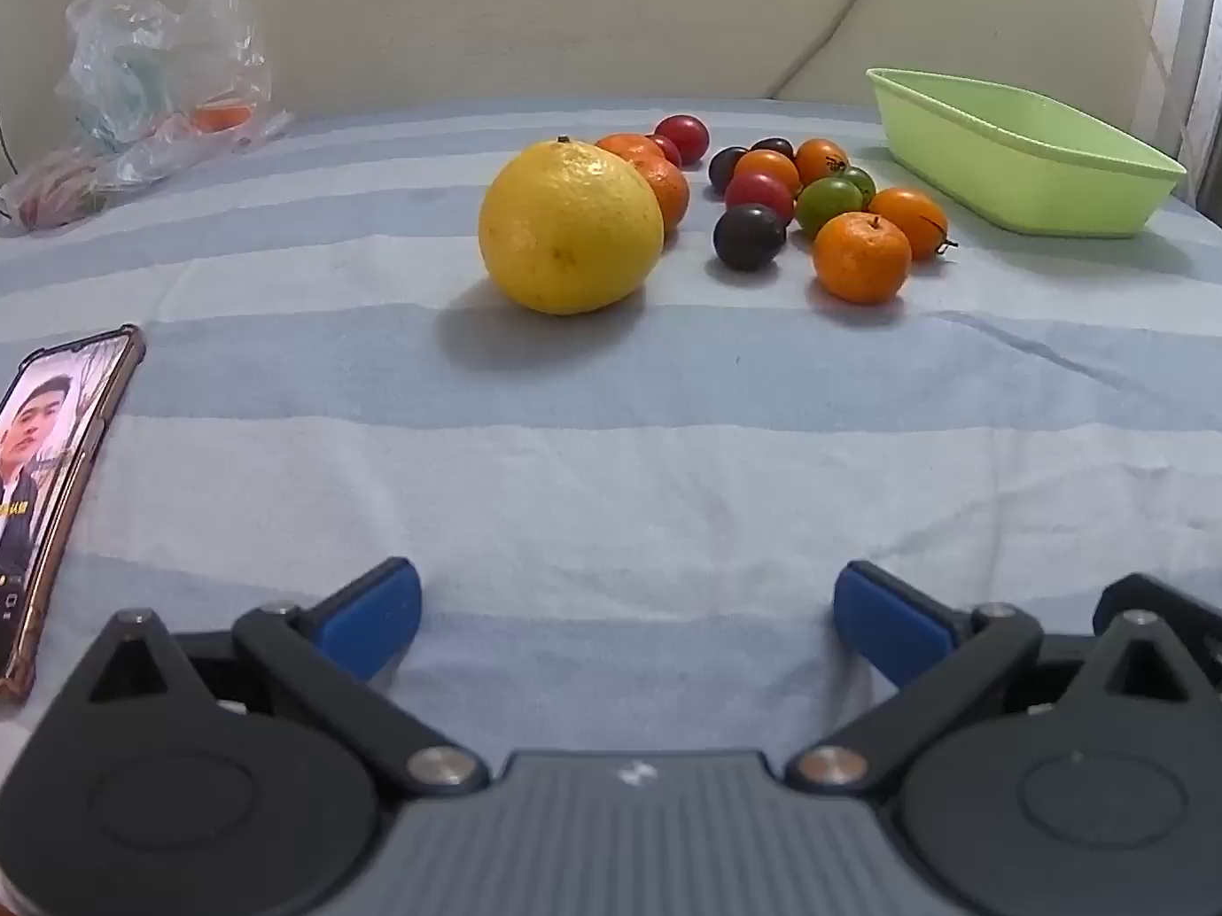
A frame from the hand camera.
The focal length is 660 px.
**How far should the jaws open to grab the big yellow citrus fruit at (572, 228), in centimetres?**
6.2 cm

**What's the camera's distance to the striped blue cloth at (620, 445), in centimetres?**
18.8 cm

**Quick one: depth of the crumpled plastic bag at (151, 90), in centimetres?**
41.1 cm

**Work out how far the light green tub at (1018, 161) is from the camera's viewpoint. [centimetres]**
26.3 cm

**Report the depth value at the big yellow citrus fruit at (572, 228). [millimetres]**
204 mm

